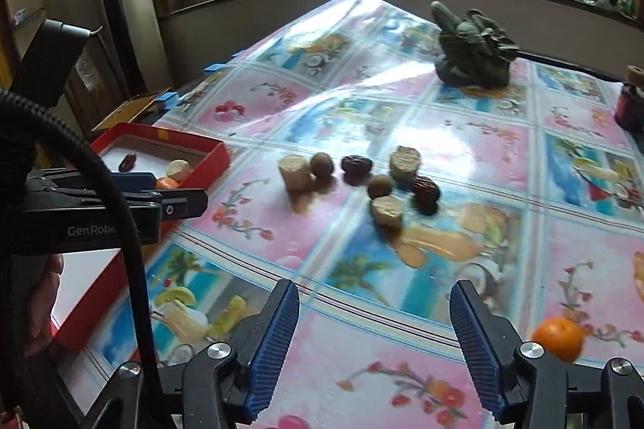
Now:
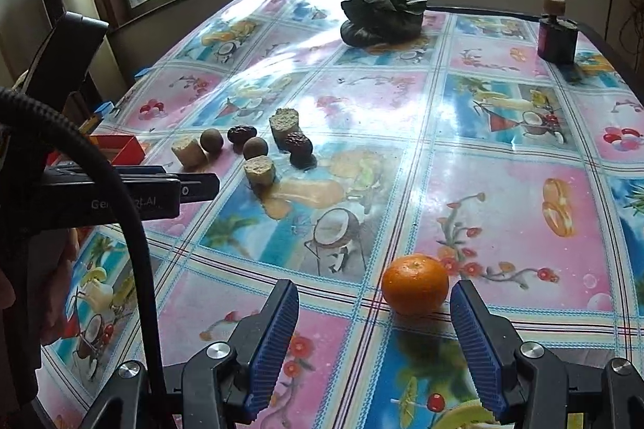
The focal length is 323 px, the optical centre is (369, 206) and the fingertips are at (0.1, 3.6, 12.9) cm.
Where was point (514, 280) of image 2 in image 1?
[616, 339]
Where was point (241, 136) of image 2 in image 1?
[358, 168]
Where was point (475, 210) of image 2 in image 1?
[586, 277]
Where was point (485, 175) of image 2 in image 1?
[591, 244]
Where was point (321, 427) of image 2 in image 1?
out of view
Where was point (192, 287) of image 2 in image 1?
[321, 330]
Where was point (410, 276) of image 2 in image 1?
[558, 338]
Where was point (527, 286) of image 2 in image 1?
[625, 345]
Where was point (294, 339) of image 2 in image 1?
[443, 389]
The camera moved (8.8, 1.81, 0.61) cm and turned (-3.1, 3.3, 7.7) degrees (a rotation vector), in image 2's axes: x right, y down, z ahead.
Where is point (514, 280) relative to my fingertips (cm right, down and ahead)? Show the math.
In image 1: (616, 339)
Lens distortion: too large to triangulate
Estimated depth ≈ 16.8 cm
Right of the camera ≈ 8.2 cm
Down from the camera ≈ 4.2 cm
Offset = (right, down, depth) - fingertips = (8.2, 4.2, 16.8) - (0.1, 3.6, 12.9) = (8.1, 0.6, 3.9) cm
If I closed now, would that point be between the fingertips? no
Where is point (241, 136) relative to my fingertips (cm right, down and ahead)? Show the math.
In image 1: (358, 168)
Lens distortion: too large to triangulate
Estimated depth ≈ 28.4 cm
Right of the camera ≈ -12.2 cm
Down from the camera ≈ -6.6 cm
Offset = (right, down, depth) - fingertips = (-12.2, -6.6, 28.4) - (0.1, 3.6, 12.9) = (-12.3, -10.2, 15.5) cm
If I closed now, would that point be between the fingertips? no
